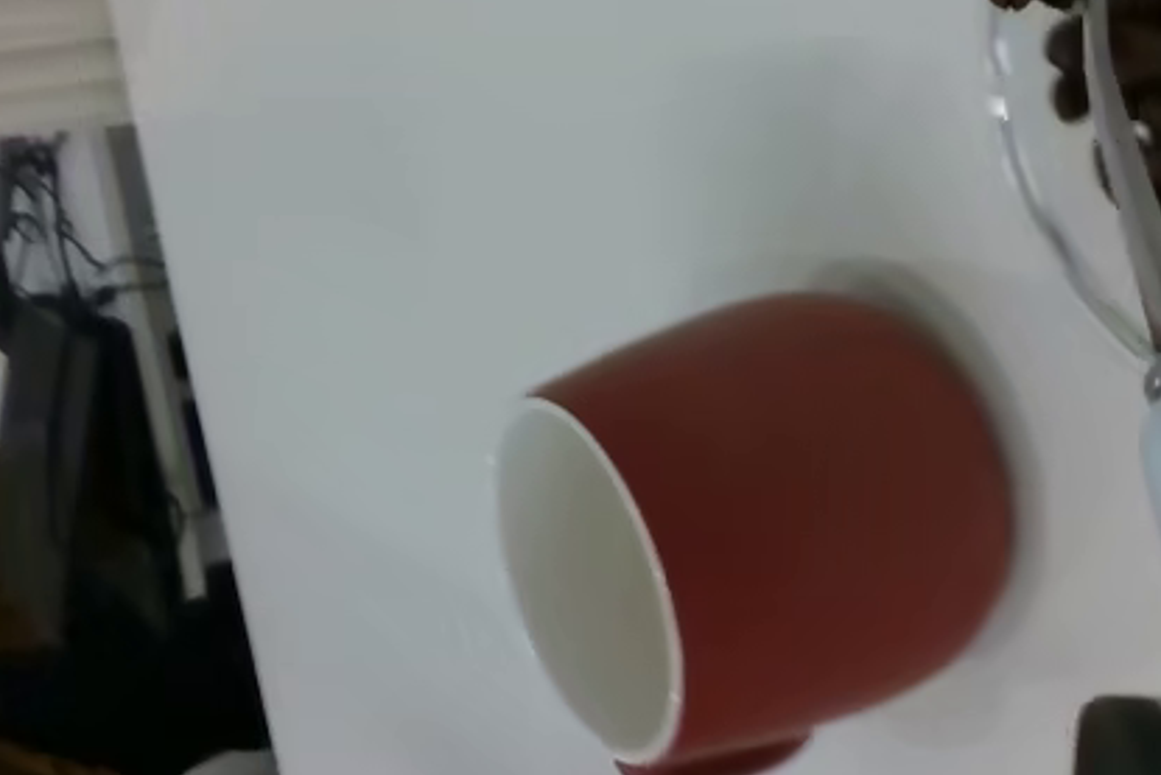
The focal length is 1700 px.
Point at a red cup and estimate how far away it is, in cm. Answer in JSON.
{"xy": [753, 505], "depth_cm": 33.0}
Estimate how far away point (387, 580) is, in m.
0.744
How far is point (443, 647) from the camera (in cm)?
70.4
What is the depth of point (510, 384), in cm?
58.2
